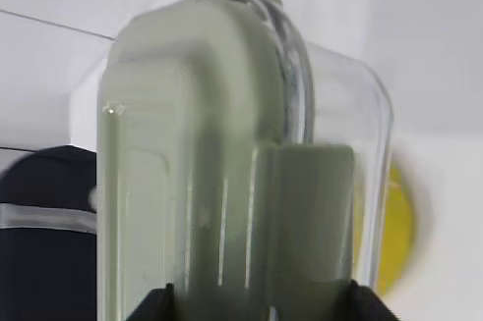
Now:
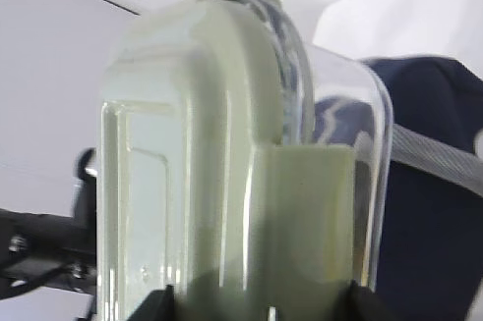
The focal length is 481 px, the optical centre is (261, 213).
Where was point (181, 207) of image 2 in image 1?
moved
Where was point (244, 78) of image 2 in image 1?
moved
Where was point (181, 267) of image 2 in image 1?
moved
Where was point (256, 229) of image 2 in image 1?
moved
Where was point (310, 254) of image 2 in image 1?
moved
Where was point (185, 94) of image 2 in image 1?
moved
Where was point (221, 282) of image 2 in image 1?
moved
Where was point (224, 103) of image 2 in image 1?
moved
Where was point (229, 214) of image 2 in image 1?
moved
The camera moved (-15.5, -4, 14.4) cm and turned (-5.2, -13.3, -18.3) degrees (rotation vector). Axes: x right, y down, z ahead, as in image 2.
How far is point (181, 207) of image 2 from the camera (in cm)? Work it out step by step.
Match in image 1: it moved, so can't triangulate
Depth ≈ 10.6 cm
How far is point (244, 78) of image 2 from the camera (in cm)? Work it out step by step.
Match in image 1: it moved, so can't triangulate
Depth ≈ 9.6 cm
